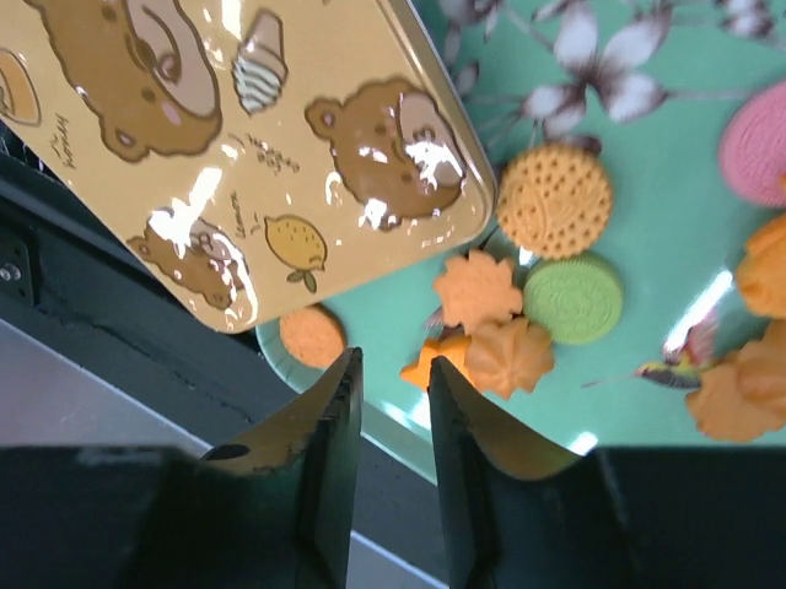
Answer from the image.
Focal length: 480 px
1. Of the mint-green tray seen at x=703, y=55 and the orange cookie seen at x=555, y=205, which one is farther from the gripper's fingertips? Return JSON.
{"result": "mint-green tray"}
2. From the gripper's fingertips, is the lid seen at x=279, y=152 farther than 20 cm away in a straight line? Return JSON.
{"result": false}
